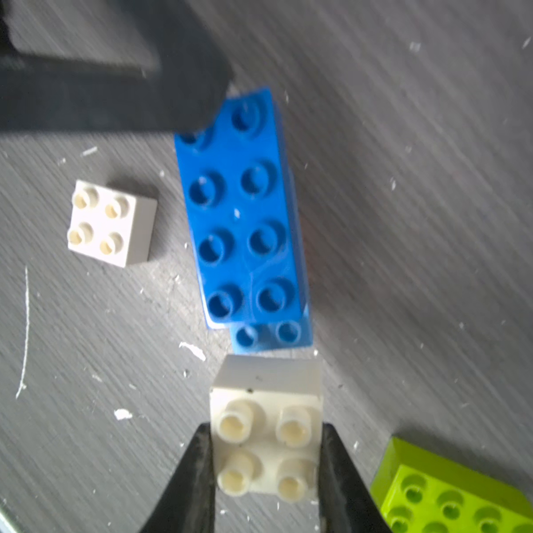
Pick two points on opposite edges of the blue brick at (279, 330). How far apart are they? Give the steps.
Physical span ≈ 2.7 cm
Edges: (231, 338), (311, 325)
Span in pixels = sqrt((311 - 231)^2 + (338 - 325)^2) = 81 px
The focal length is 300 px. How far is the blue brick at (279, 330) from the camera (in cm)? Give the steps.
Distance from the camera = focal length * physical span / span in pixels = 300 * 2.7 / 81 = 10.0 cm
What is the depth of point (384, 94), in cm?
12.9
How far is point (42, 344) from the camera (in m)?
0.176
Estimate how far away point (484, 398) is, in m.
0.138
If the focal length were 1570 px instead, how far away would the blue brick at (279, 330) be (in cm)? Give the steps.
Distance from the camera = focal length * physical span / span in pixels = 1570 * 2.7 / 81 = 52.3 cm
